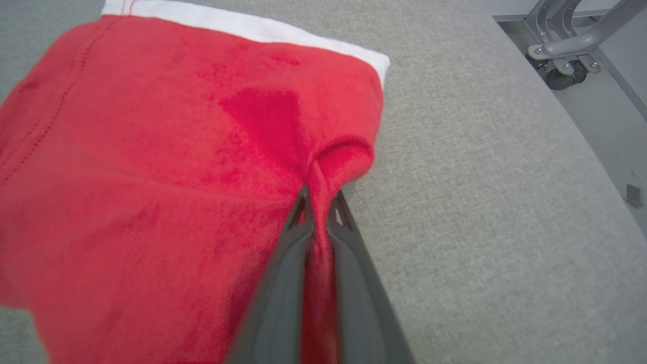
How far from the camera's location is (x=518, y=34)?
714 mm

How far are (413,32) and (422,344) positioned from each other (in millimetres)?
181

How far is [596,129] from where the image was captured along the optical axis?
60.7cm

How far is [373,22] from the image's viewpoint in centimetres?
16.7

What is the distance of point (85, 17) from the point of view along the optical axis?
15.5cm

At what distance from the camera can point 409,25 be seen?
16.8 cm

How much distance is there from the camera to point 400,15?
6.74 inches

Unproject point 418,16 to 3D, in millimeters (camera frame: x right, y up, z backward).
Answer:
(68, 114, -172)

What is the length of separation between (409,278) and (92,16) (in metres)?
0.248

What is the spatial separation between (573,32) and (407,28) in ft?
3.024

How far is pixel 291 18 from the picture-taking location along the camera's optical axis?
162 mm

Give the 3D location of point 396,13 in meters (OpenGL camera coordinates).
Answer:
(0.052, 0.116, -0.172)

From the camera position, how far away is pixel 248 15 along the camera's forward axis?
165mm

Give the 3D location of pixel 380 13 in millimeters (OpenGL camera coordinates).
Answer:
(41, 115, -171)

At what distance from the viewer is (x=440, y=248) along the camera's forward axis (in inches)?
4.46
